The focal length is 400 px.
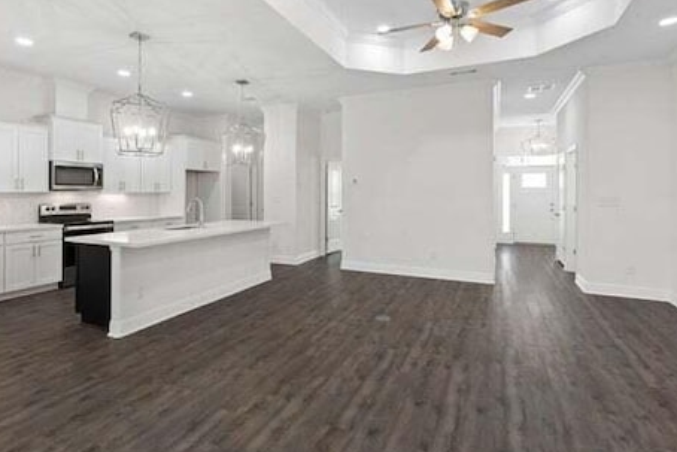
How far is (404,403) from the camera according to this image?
288cm

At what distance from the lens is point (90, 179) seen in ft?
20.4

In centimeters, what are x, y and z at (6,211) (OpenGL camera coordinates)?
(-477, 22, -549)

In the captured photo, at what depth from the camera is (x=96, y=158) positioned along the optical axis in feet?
20.6

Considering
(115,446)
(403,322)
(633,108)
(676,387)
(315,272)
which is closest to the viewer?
(115,446)

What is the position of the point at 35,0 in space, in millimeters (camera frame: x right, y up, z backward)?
(-2752, 2038, -3316)

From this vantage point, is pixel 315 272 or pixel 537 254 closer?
pixel 315 272

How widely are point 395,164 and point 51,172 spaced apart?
5.43 m

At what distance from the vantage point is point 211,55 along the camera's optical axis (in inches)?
194

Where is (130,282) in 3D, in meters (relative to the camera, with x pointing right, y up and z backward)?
(-2.14, -0.57, -4.04)

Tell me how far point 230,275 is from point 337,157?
410 cm

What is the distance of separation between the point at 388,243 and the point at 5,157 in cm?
586

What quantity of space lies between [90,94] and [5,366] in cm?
494

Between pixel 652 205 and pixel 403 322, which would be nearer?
pixel 403 322

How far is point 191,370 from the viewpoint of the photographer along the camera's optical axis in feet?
10.7

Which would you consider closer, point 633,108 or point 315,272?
point 633,108

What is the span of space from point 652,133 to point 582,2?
2.15m

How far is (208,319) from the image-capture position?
4.51m

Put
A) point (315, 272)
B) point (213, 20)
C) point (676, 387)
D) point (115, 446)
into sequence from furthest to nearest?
1. point (315, 272)
2. point (213, 20)
3. point (676, 387)
4. point (115, 446)

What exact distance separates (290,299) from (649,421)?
12.2ft

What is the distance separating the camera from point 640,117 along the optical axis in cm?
553

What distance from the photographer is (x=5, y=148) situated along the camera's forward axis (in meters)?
5.11

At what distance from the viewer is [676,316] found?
4.94 metres
